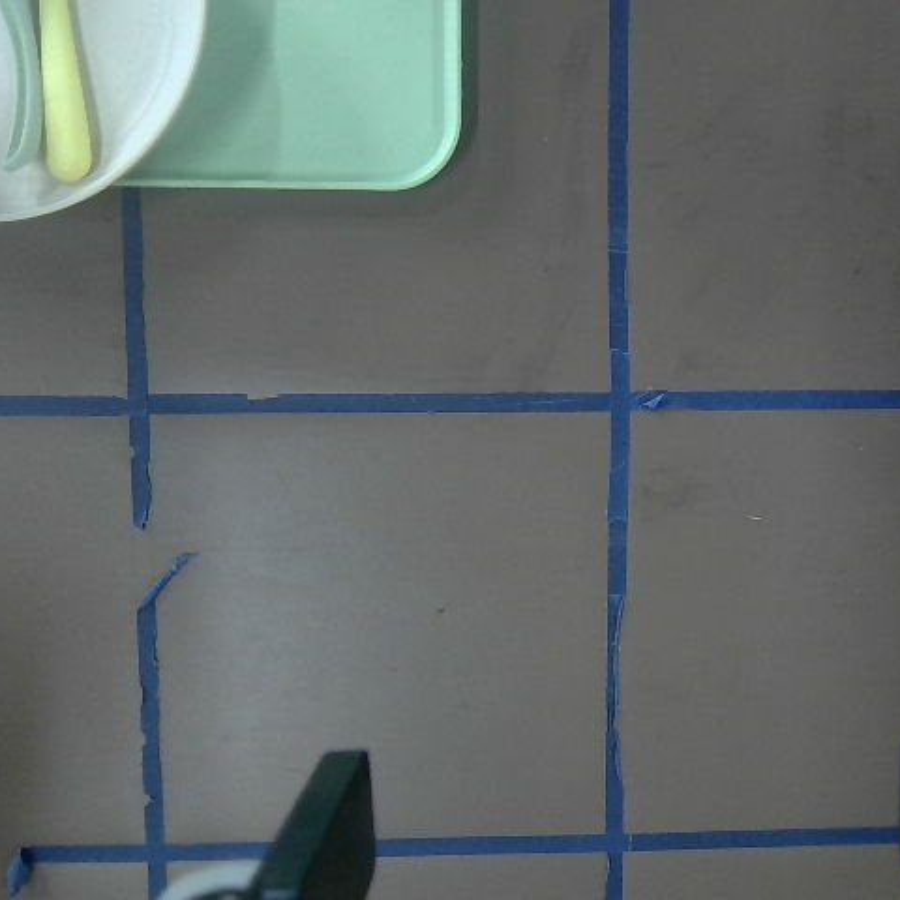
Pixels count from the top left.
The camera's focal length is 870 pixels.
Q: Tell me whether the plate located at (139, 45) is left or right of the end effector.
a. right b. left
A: b. left
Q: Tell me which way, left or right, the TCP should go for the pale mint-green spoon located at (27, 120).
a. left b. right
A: a. left
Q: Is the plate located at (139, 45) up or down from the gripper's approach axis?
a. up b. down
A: a. up
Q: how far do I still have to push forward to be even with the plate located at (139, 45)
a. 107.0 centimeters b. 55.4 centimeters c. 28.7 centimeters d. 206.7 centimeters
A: c. 28.7 centimeters
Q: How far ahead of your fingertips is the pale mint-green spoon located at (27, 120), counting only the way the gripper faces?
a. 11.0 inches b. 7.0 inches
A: a. 11.0 inches
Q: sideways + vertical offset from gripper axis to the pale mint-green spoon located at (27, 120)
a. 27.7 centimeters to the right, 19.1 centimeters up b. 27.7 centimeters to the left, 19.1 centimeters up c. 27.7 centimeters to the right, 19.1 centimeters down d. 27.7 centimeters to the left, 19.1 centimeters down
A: b. 27.7 centimeters to the left, 19.1 centimeters up
